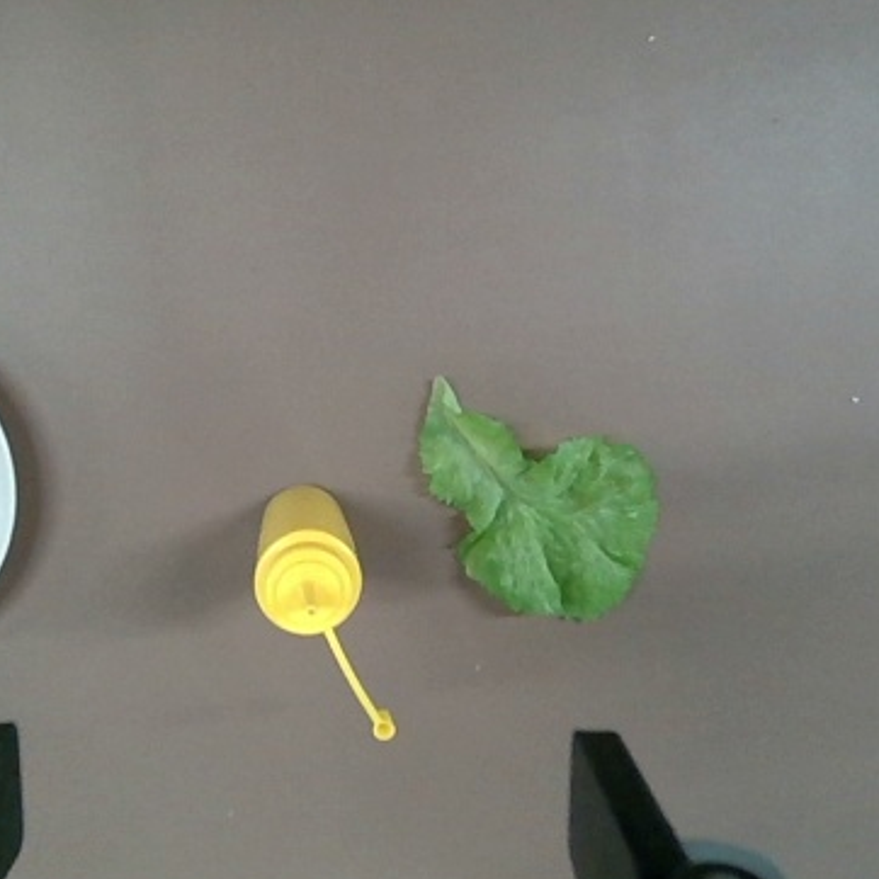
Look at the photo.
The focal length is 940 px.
- Suppose an object were set at the exact midpoint of the ruffled lettuce leaf and the yellow squeeze bottle near <309, 562>. Would it show up right of the ruffled lettuce leaf in the image? Return JSON.
- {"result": "no"}
- Should someone who says the ruffled lettuce leaf appears left of the gripper in the wrist camera view be corrected? Return JSON.
- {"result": "yes"}
